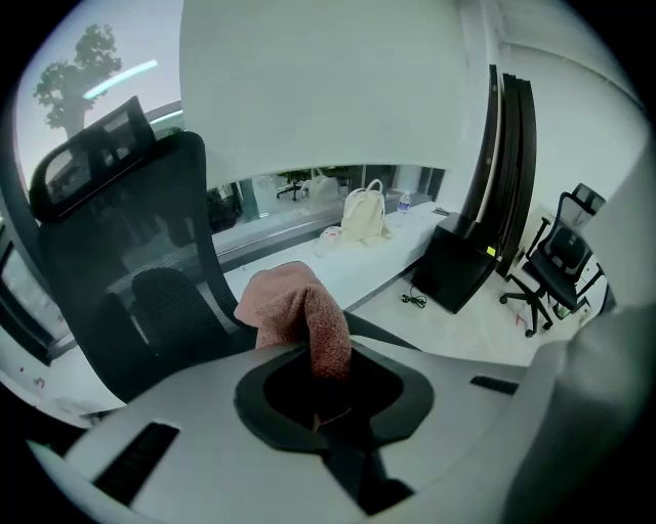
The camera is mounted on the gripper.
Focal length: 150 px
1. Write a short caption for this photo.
Gripper holding a cloth in an office
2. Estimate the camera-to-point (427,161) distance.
77.2 centimetres
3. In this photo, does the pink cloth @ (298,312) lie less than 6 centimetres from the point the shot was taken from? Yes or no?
No
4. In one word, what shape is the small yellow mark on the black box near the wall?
Rectangular
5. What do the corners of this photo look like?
The corners are dark, as if seen through a round wide-angle lens.
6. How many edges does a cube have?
Twelve edges
